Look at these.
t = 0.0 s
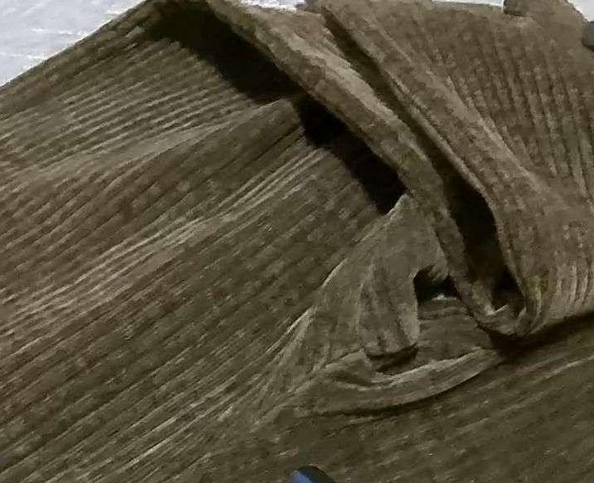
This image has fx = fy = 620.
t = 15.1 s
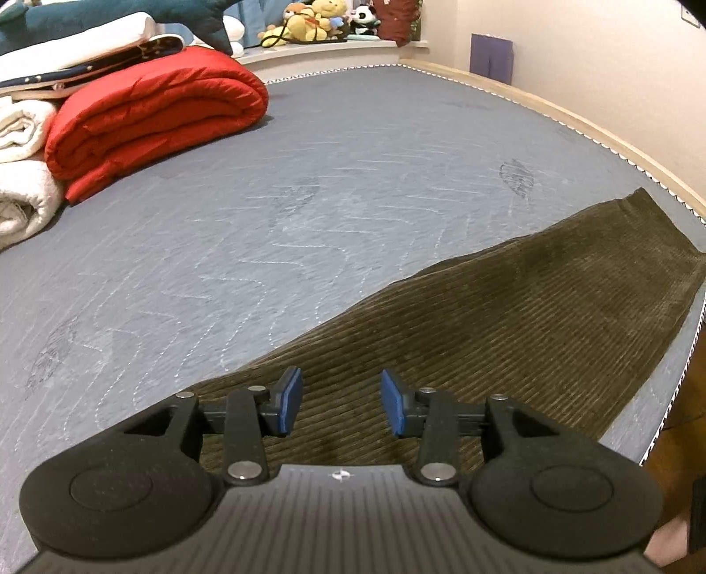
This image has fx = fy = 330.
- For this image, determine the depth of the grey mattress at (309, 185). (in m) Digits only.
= 0.504
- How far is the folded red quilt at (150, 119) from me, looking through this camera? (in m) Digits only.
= 0.555
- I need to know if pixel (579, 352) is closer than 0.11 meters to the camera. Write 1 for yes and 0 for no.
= 0
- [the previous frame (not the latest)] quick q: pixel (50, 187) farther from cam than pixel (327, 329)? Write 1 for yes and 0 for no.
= 1
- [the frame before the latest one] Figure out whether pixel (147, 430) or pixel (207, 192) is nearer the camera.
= pixel (147, 430)
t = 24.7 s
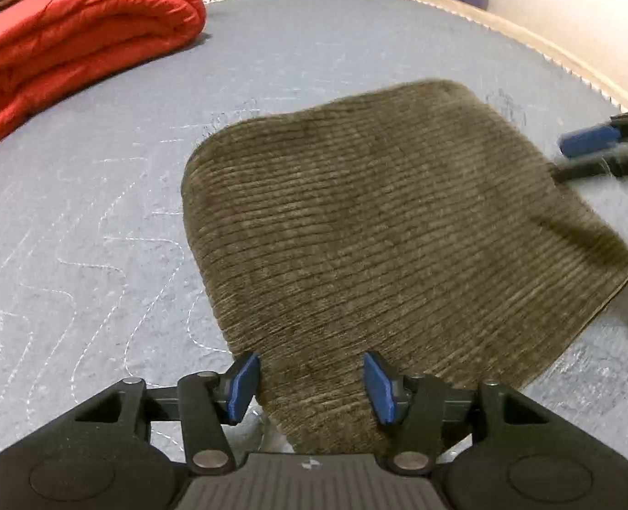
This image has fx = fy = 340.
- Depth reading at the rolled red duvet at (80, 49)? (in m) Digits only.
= 0.458
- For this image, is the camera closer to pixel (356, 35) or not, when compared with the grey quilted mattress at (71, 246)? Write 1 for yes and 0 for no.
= 0
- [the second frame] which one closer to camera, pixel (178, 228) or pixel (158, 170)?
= pixel (178, 228)
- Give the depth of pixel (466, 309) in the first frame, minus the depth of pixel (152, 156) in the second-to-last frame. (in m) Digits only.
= -0.397
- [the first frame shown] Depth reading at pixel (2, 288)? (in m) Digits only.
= 0.216
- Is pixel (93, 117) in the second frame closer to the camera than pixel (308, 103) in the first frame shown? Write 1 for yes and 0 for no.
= 0
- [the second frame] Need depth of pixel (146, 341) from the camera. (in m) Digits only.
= 0.302
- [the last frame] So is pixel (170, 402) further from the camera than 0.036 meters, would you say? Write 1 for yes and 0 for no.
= 1
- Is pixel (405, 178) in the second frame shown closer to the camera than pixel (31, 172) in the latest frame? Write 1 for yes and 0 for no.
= 0
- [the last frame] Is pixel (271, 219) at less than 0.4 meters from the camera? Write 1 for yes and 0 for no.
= 1
